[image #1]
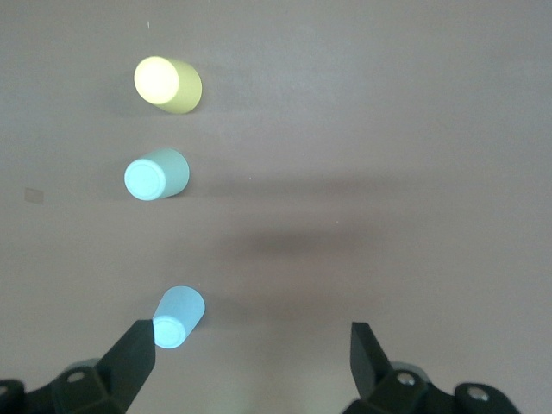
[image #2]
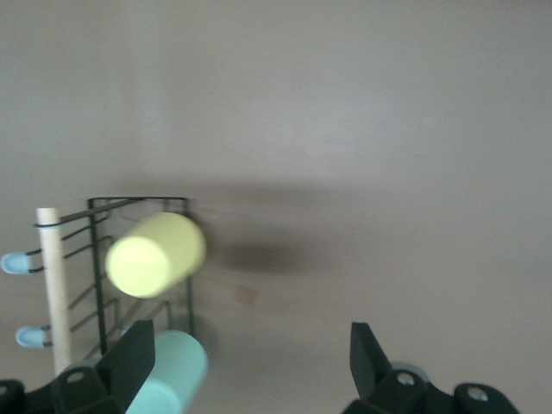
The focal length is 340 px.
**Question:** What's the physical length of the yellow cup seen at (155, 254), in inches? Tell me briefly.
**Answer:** The object referred to as the yellow cup seen at (155, 254) is roughly 4.2 inches long.

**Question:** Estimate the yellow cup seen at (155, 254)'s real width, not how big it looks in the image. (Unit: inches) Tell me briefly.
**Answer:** The span of the yellow cup seen at (155, 254) from edge to edge is 2.7 inches.

